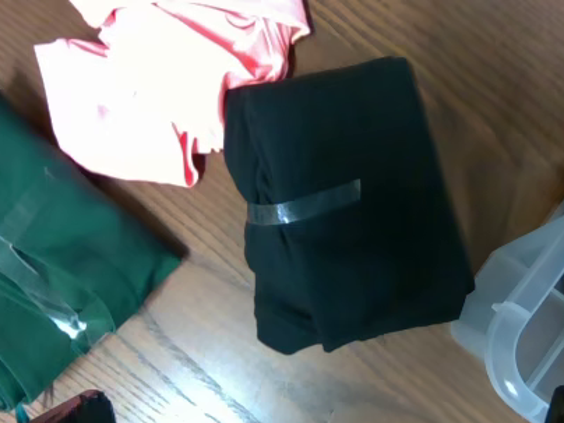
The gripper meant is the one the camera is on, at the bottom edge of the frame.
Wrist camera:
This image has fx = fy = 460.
How far would my fingertips travel in a straight line to get to the dark cloth at (362, 267)? (in m) Roughly is fine. Digits only.
=> 0.18
In camera terms, does the TCP go up or down to point at the coral-pink cloth at (136, 88)?
=> up
hmm, the coral-pink cloth at (136, 88)... left of my hand or right?
=> left
